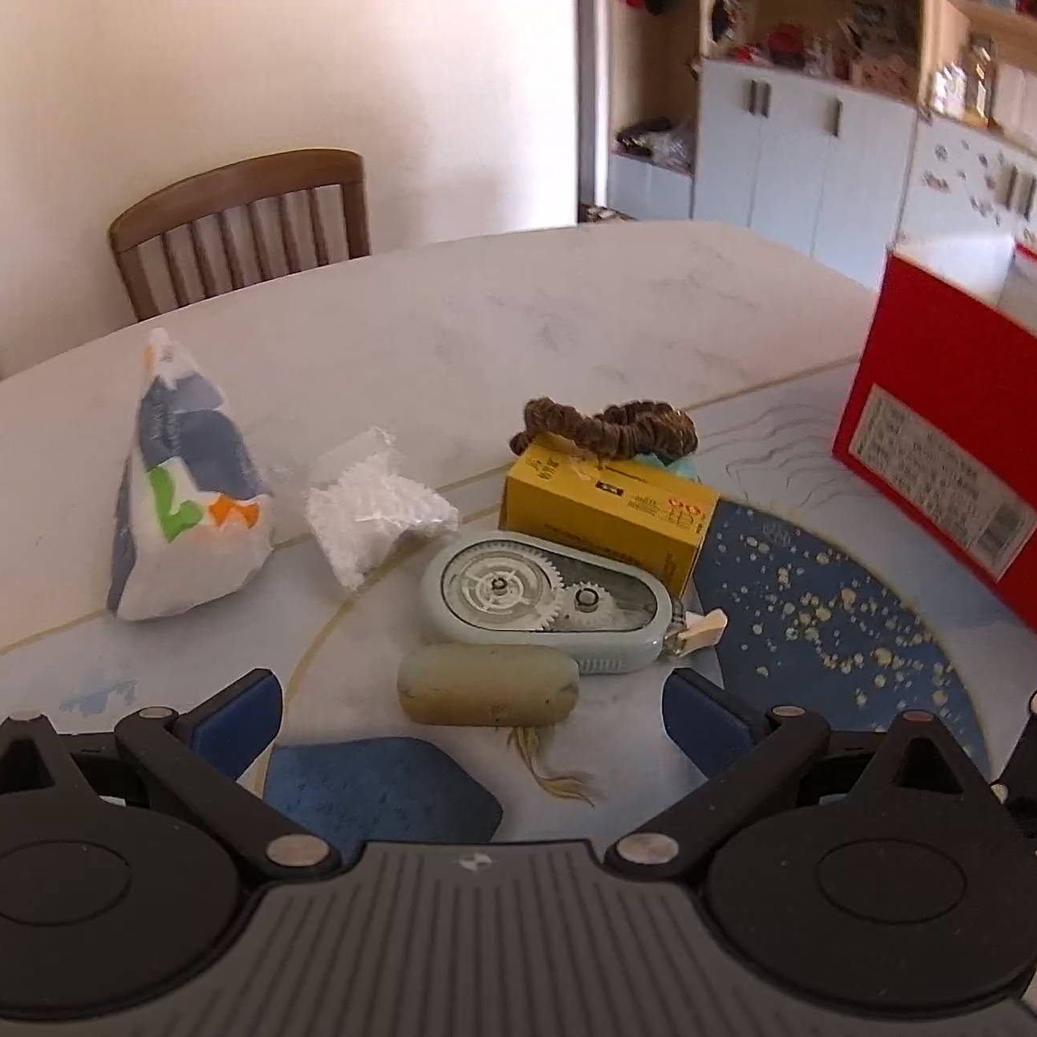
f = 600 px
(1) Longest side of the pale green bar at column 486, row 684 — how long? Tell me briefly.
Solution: close to 2.0 inches
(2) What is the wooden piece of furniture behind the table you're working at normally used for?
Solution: It is a chair, normally used for sitting on.
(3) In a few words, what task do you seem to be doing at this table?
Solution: Picking up small tabletop items
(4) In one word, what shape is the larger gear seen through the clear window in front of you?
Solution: Round
